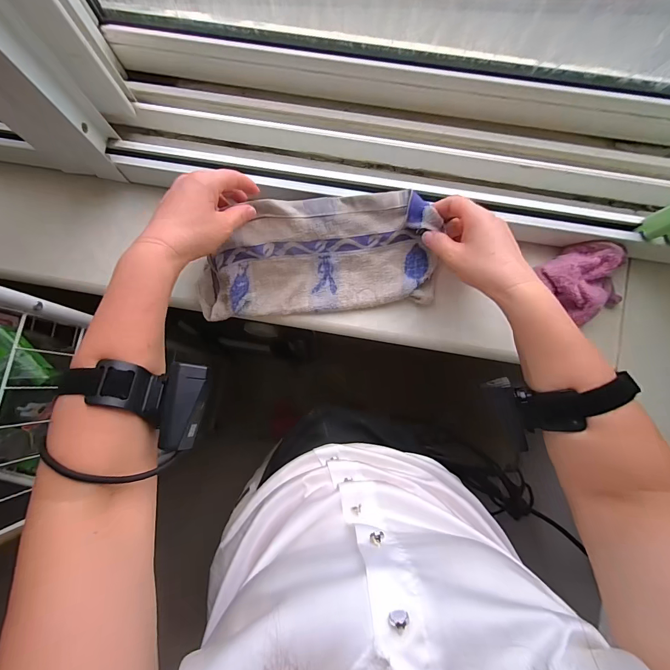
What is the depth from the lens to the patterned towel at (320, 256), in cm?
43.3
